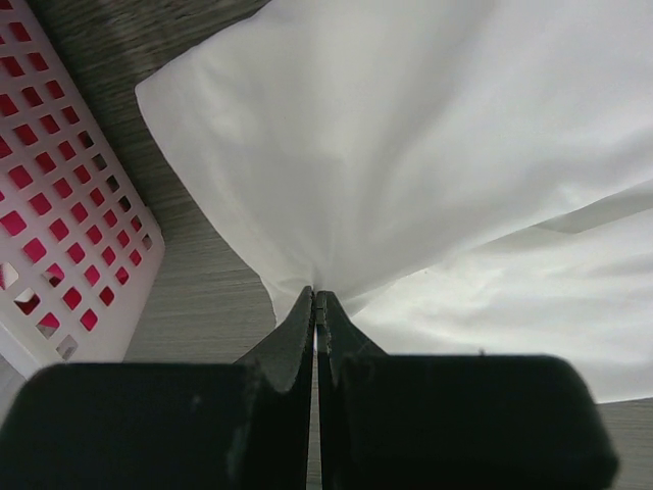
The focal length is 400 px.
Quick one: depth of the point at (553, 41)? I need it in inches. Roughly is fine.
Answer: 5 in
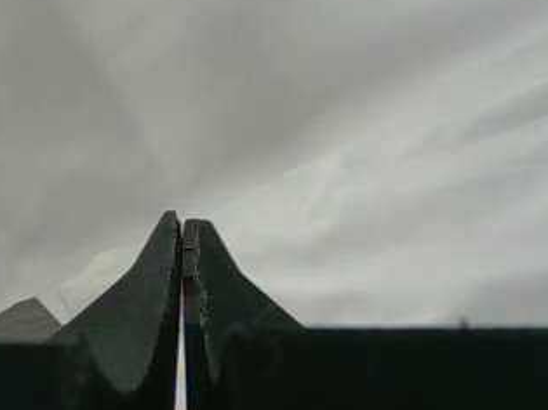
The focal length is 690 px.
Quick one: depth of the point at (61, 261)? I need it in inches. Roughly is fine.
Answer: 8 in
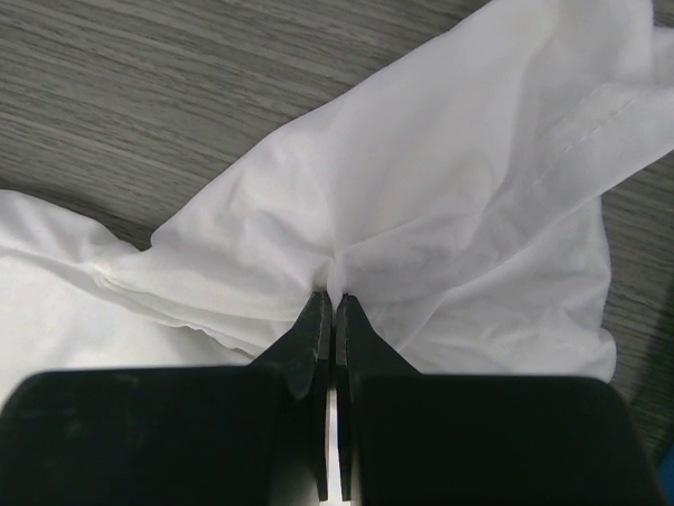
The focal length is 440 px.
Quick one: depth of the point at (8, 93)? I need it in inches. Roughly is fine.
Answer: 6 in
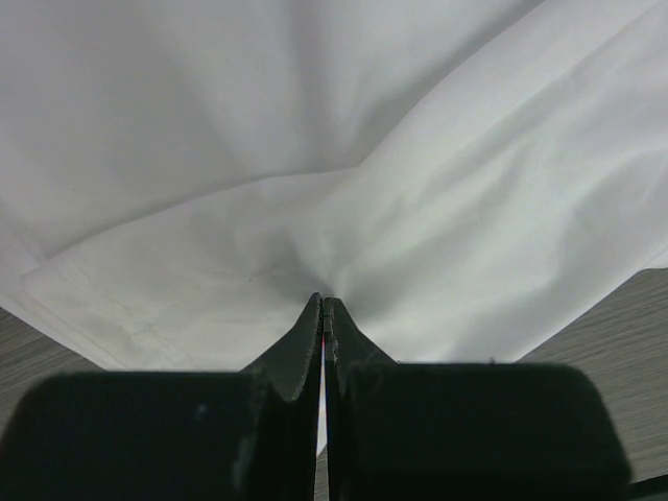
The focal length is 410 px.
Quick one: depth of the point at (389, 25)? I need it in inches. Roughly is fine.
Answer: 4 in
